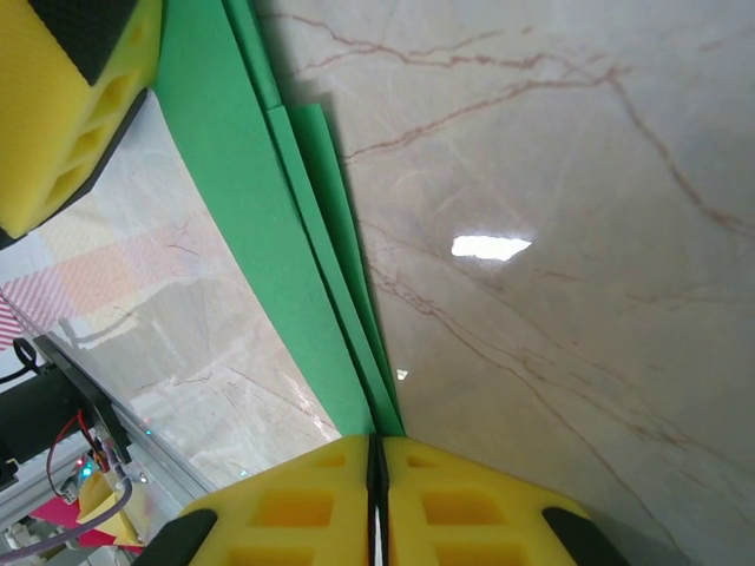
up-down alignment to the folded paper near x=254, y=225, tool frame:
44 millimeters up.
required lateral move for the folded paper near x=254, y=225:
Left.
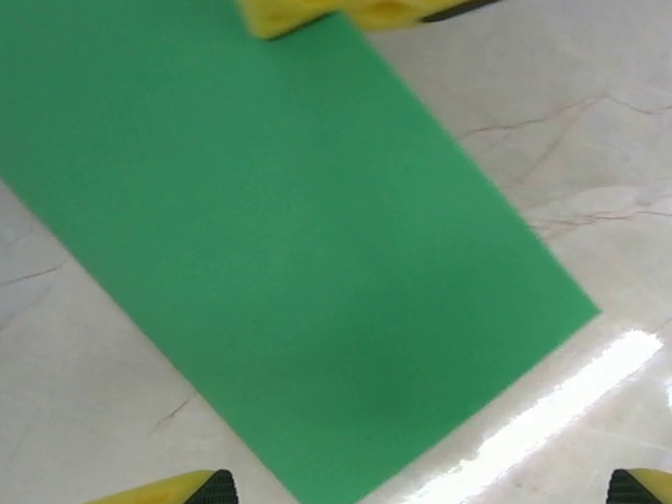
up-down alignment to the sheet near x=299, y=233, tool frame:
29 millimeters up.
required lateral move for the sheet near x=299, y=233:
Left.
